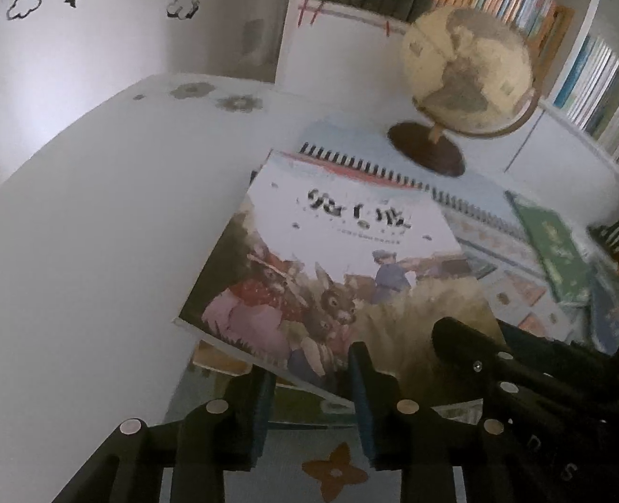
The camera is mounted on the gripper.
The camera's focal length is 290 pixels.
Prompt: Find a large picture book and give the pixel. If something is missing from the image, reply "not visible".
Response: 337,263

Prompt: what is distance of the point at 497,380 to the camera
[cm] Round it. Don't use digits.
Response: Eight centimetres.

Prompt: So how far away from us is the point at 453,78 in this picture in cm? Round it. Don't use digits.
Response: Twenty-seven centimetres.

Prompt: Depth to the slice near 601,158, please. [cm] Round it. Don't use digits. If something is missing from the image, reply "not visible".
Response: not visible

